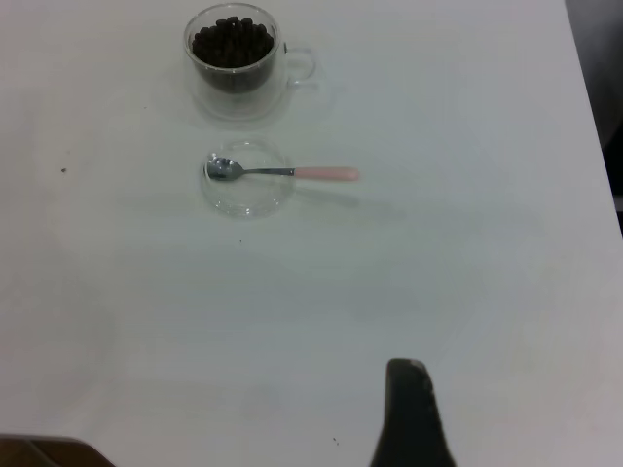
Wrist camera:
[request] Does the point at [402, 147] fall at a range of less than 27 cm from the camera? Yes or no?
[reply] No.
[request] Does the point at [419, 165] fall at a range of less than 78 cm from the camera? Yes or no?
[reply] Yes.
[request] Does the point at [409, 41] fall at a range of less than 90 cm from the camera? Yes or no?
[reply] Yes.
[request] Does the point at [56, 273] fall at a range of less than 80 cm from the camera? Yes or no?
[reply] Yes.
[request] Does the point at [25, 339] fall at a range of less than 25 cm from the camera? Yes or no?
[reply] No.
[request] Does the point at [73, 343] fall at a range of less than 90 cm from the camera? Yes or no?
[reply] Yes.
